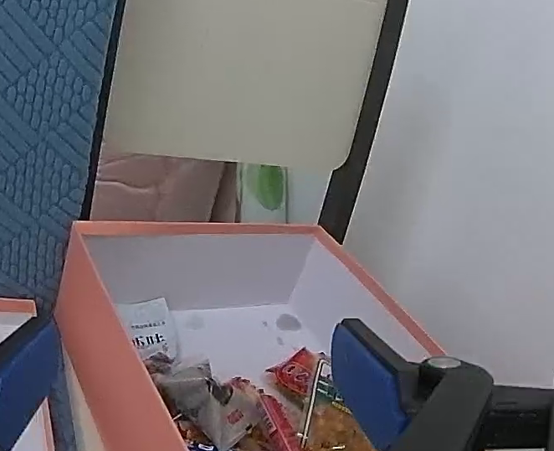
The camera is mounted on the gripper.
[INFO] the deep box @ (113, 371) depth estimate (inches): 19.4
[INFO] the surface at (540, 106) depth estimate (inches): 28.6
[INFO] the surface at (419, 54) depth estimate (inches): 35.8
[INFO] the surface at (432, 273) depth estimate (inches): 34.7
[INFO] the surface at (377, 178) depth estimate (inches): 38.3
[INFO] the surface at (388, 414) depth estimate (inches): 4.2
